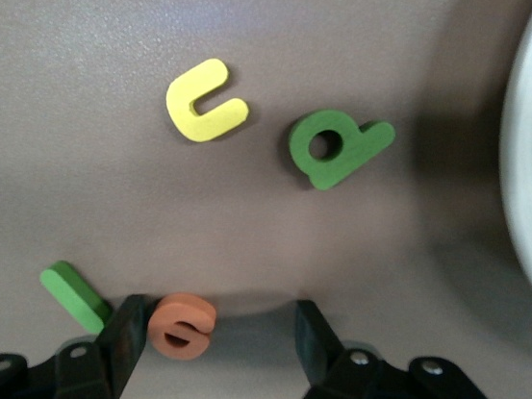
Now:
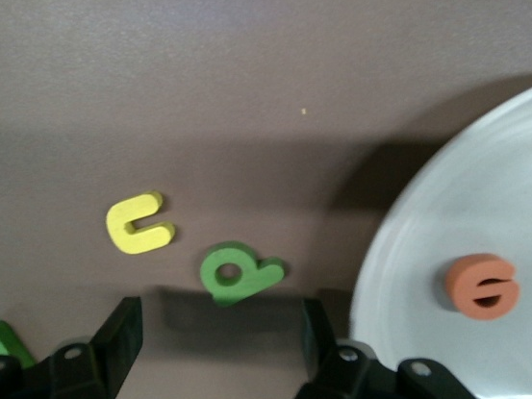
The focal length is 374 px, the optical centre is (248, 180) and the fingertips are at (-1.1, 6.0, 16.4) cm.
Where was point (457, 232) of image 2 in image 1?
out of view
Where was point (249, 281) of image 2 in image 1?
[353, 149]
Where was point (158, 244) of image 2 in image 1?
[234, 122]
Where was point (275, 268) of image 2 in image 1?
[384, 127]
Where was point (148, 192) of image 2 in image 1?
[212, 57]
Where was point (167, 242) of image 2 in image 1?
[245, 118]
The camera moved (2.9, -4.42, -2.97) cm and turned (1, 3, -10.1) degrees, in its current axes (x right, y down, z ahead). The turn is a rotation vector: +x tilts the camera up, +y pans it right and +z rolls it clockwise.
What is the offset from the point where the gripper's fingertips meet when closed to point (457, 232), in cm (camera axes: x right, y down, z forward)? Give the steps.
Match in image 1: out of view, so can't triangulate
Estimated depth: about 14.6 cm
Right of the camera = (x - centre x) * depth / focal length = (457 - 248) * 14.6 / 374 = 8.2 cm
Down from the camera = (y - centre y) * depth / focal length = (232 - 180) * 14.6 / 374 = 2.0 cm
Offset = (right, down, depth) - fingertips = (8.2, 2.0, 14.6) - (-1.1, 6.0, 16.4) = (9.3, -4.0, -1.8) cm
Would the fingertips close on that exact spot? no
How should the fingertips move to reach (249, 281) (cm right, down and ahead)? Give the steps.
Match in image 1: (353, 149)
Lens distortion: small
With the camera's turn undone = (353, 149) rotated by (-1, -3, 10.1) degrees = (335, 173)
Disparity in y = 173 - 281 = -108 px
Pixels from centre = 173 - 180 = -7 px
Depth = (focal length * move down - pixels from centre * move ahead) / disparity = (374 * (-4.42) - (-7) * (-2.97)) / (-108) = (-1653.08 - 20.79) / (-108) = -1673.87 / (-108) = 15.5 cm
Right of the camera = (x - centre x) * depth / focal length = (249 - 248) * 15.5 / 374 = 0.0 cm
Down from the camera = (y - centre y) * depth / focal length = (281 - 180) * 15.5 / 374 = 4.2 cm
Offset = (right, down, depth) - fingertips = (0.0, 4.2, 15.5) - (-1.1, 6.0, 16.4) = (1.1, -1.8, -0.9) cm
Would the fingertips close on that exact spot? no
